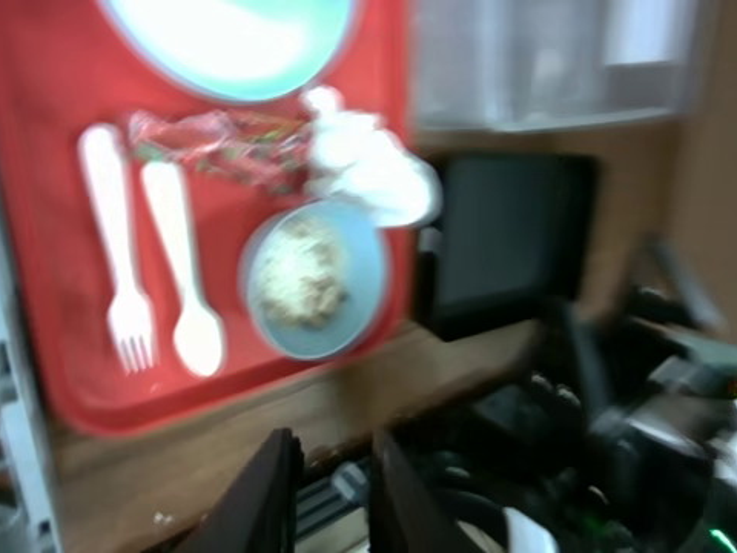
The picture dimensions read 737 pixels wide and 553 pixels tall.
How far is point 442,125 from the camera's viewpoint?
0.467 meters

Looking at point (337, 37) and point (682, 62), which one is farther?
point (682, 62)

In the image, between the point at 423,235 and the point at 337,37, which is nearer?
the point at 337,37

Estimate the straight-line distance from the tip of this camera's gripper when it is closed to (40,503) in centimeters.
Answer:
21.3

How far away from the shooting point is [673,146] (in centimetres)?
76.0

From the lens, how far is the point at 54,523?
0.772ft

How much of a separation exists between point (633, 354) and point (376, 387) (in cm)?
22.8

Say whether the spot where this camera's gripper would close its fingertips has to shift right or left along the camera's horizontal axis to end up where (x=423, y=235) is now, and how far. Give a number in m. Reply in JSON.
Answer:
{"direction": "right", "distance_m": 0.057}

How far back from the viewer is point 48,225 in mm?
286

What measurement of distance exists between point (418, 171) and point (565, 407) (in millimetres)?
213

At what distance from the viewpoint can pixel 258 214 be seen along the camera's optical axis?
1.220 feet

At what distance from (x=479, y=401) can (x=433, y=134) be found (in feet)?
1.078

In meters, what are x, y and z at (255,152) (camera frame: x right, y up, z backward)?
(-0.081, 0.088, -0.350)

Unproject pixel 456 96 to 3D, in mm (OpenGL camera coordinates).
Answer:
(82, 168, -470)

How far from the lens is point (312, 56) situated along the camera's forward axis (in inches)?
14.02

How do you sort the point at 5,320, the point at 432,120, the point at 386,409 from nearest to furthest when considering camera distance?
the point at 5,320 < the point at 432,120 < the point at 386,409

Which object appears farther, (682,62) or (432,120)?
(682,62)

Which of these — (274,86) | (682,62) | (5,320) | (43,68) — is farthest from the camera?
(682,62)

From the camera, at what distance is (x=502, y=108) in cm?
51.2

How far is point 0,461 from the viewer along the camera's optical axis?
283 millimetres

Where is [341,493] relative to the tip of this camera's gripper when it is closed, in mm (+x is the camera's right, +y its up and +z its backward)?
(-19, -176, -384)

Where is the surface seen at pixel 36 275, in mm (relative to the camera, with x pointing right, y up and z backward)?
(-199, 0, -285)

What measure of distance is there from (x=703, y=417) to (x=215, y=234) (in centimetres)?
33.6

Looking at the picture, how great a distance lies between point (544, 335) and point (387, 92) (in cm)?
23.2

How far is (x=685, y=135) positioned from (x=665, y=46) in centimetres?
25.3

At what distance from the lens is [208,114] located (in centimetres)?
32.1

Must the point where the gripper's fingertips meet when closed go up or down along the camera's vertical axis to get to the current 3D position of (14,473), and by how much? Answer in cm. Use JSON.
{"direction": "down", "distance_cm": 5.8}
